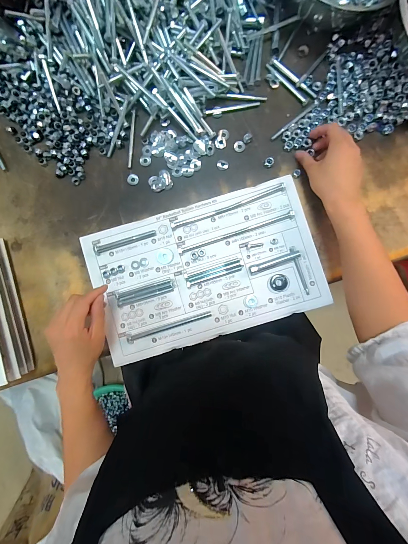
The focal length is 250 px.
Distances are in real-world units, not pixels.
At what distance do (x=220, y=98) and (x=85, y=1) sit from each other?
249mm

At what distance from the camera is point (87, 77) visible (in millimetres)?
434

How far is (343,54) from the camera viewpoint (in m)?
0.444

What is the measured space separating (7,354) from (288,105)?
0.641m

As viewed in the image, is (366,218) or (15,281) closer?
(366,218)

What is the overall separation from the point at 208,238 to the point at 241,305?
0.437 feet

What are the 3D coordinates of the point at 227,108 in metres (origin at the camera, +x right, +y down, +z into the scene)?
(0.043, -0.301, 0.452)

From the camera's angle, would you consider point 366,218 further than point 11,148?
No

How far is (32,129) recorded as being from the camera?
17.65 inches

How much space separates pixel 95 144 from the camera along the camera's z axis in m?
0.450

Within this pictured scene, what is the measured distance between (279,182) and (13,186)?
0.488 metres

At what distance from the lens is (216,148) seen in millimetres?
450

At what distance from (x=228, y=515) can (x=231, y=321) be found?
11.02 inches

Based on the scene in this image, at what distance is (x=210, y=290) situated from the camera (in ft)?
1.439

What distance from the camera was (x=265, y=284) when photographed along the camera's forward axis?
43.3 centimetres

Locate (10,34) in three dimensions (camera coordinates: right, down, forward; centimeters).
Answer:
(-33.5, -41.1, 42.6)

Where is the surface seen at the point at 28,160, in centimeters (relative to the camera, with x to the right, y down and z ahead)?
(-32.7, -20.7, 45.7)

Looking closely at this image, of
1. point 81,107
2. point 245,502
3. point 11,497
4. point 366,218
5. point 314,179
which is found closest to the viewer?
point 245,502

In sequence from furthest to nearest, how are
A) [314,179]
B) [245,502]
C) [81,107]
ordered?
[81,107] → [314,179] → [245,502]

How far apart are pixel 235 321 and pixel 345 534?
0.978 feet

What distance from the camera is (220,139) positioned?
0.450 metres

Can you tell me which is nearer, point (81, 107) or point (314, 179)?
point (314, 179)

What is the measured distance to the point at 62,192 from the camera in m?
0.452
